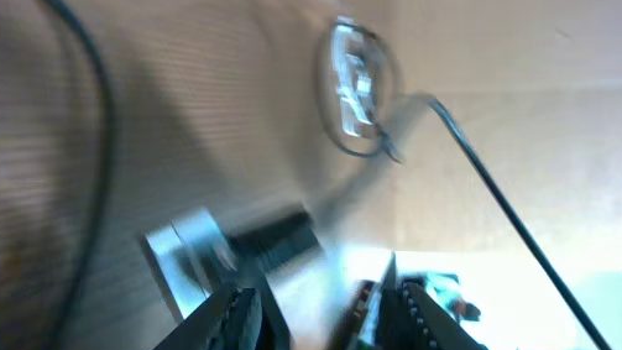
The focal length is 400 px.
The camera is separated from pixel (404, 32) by 938 millimetres.
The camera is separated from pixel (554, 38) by 832 millimetres.
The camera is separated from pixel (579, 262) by 912 millimetres.
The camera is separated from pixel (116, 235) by 183 millimetres.
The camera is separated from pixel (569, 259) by 917 millimetres.
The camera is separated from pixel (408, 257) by 1039 millimetres.
